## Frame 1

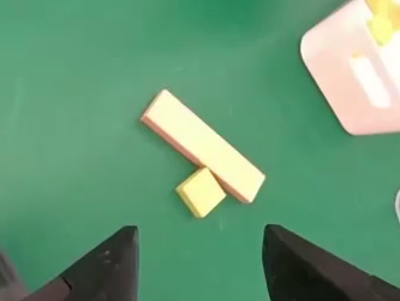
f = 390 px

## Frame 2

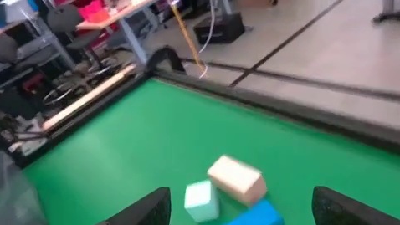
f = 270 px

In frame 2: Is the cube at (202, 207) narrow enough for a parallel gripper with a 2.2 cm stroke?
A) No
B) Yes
A
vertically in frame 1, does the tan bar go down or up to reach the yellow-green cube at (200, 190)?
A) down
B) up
A
